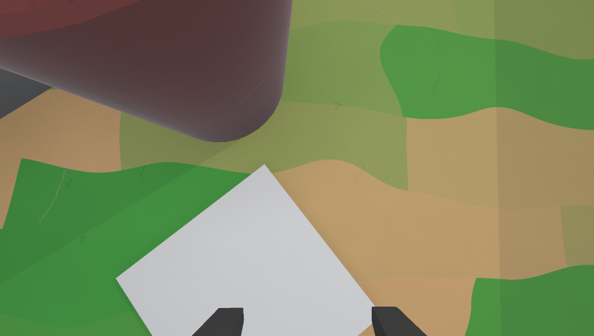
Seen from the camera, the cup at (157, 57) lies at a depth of 5 cm.
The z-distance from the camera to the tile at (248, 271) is 12 cm.
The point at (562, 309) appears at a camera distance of 11 cm.
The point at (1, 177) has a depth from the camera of 13 cm.
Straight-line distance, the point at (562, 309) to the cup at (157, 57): 15 cm.
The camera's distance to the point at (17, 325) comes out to 12 cm.
